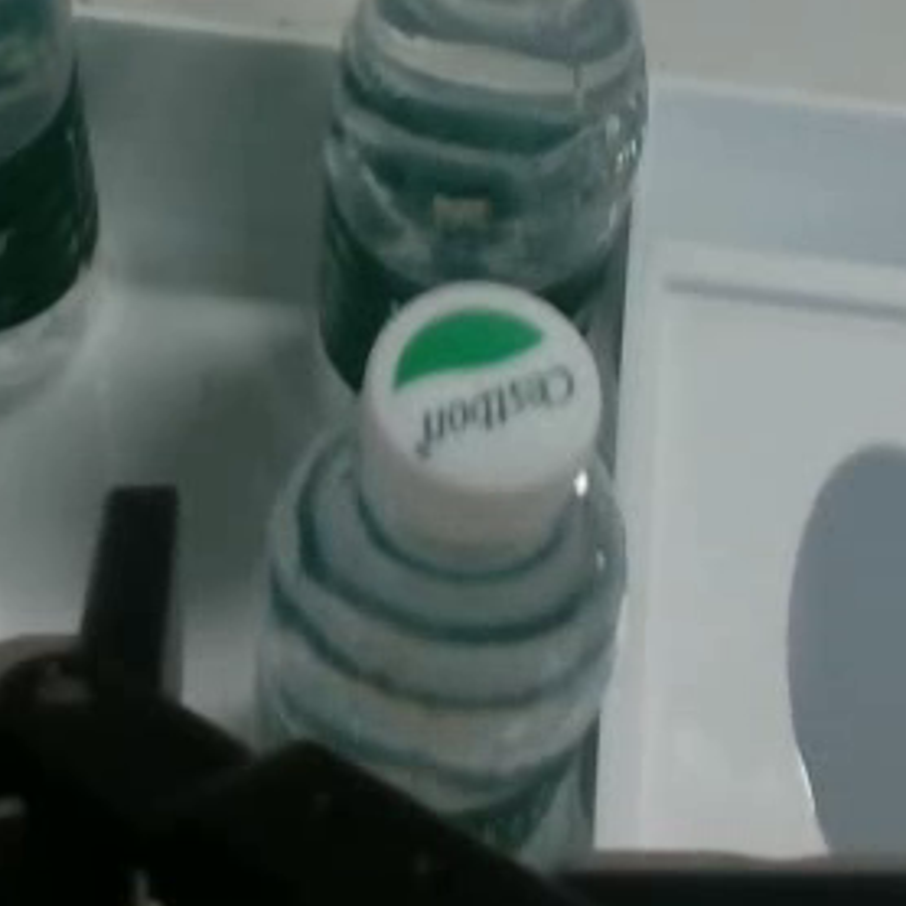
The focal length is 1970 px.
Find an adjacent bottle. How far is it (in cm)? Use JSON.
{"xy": [451, 549], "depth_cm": 26.9}
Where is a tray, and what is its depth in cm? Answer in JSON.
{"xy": [891, 223], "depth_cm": 44.2}
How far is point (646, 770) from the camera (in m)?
0.35
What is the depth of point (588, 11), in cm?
33.2
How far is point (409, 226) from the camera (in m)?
0.37
